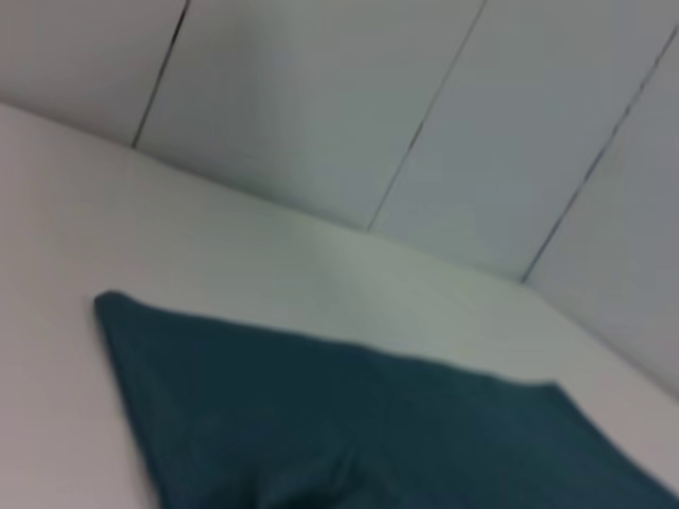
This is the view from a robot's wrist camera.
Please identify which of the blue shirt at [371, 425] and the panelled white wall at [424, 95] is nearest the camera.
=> Closer: the blue shirt
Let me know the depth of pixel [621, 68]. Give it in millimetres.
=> Pixel [621, 68] sits about 1120 mm away.
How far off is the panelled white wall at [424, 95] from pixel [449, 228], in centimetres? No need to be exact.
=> It's about 25 cm.
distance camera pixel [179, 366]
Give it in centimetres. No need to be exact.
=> It's roughly 44 cm from the lens.
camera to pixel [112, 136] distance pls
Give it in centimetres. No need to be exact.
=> About 86 cm.
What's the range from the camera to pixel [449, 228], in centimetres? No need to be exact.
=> Maybe 114 cm.
